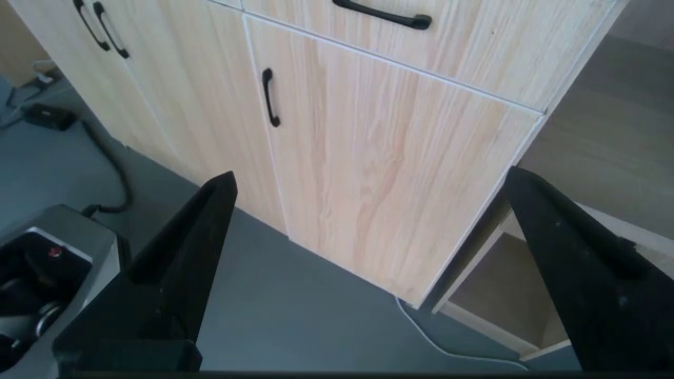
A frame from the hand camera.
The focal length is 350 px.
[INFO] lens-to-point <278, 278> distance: 110.9 cm
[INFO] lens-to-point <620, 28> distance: 66.7 cm
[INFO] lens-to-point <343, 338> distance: 100.7 cm
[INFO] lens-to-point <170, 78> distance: 74.5 cm
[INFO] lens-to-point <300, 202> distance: 85.9 cm
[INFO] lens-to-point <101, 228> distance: 101.1 cm
